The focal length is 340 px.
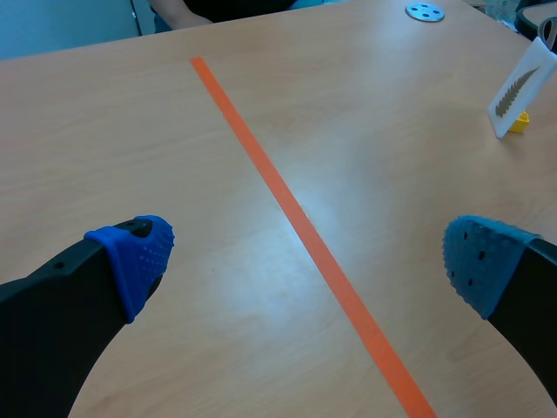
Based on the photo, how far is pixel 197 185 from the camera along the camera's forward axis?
36.8 cm

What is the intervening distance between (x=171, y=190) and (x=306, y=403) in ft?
0.79

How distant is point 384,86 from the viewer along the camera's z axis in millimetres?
478

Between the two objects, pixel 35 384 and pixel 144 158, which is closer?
pixel 35 384

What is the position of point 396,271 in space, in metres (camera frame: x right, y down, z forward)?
(0.109, 0.053, 0.324)

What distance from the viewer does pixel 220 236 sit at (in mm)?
336

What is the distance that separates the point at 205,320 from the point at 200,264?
5.4 centimetres

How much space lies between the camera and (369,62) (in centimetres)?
50.8

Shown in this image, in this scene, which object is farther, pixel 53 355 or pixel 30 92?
pixel 30 92

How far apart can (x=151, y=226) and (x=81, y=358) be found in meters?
0.04

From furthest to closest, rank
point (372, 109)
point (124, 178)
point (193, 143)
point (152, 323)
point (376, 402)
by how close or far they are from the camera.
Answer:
point (372, 109) > point (193, 143) > point (124, 178) > point (152, 323) > point (376, 402)

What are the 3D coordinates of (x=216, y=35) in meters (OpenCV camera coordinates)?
(-0.101, -0.280, 0.528)

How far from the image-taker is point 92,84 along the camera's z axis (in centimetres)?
45.1

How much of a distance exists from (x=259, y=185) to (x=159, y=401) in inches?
8.67

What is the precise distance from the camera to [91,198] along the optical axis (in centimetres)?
35.2

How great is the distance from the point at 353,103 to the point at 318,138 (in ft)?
0.28

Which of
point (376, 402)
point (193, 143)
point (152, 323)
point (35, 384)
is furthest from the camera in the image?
point (193, 143)

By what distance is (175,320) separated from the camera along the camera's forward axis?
0.29 meters

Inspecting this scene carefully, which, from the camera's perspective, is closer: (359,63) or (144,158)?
(144,158)

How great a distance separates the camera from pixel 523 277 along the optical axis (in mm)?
80

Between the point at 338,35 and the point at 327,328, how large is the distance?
46.4 centimetres

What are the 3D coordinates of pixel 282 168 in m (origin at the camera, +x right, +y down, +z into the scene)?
(0.001, -0.053, 0.388)

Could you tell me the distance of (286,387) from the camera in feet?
0.87
